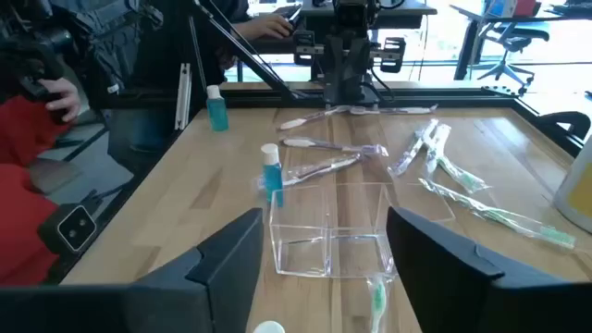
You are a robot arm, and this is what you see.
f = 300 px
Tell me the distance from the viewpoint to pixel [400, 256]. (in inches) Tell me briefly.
Around 3.7 inches.

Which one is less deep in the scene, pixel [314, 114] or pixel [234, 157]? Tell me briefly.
pixel [234, 157]

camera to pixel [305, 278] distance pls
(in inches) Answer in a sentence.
Pixel [305, 278] sits about 12.8 inches away.

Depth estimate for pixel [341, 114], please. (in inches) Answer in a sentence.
I'd estimate 25.8 inches.

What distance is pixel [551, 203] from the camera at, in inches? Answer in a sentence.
It's about 16.1 inches away.

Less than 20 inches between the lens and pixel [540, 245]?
yes

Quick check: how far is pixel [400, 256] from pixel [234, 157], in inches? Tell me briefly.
18.1 inches or so.

